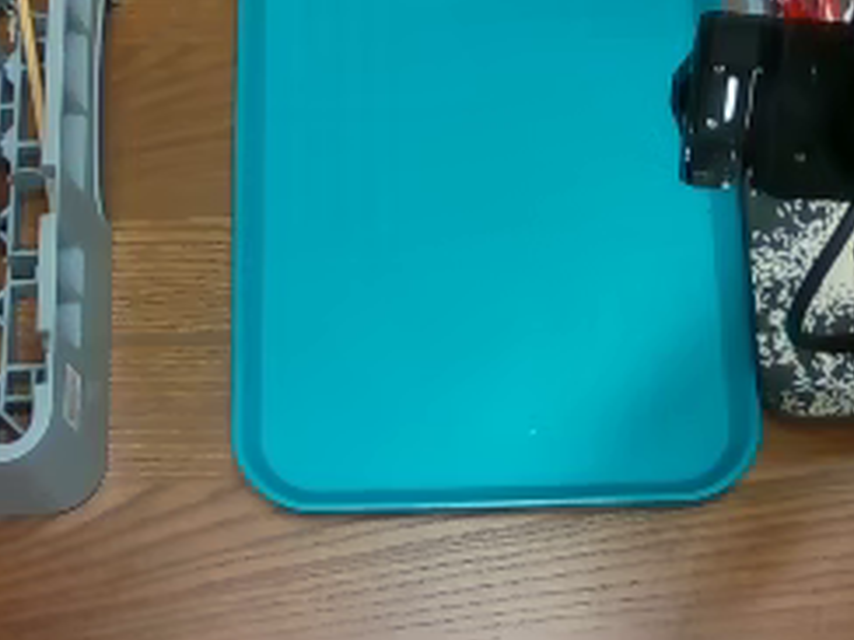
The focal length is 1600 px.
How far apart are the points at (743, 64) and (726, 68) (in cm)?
0.7
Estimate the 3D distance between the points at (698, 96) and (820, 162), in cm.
5.2
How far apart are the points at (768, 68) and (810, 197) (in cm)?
5.1
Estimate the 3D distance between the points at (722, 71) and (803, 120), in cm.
3.6
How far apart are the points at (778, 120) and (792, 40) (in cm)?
3.0
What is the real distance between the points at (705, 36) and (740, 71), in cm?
1.9
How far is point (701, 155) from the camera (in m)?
0.616
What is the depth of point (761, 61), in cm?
60.7
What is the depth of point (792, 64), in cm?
59.0
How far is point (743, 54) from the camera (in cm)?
60.7
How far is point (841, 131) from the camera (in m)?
0.588
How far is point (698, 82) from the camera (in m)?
0.610
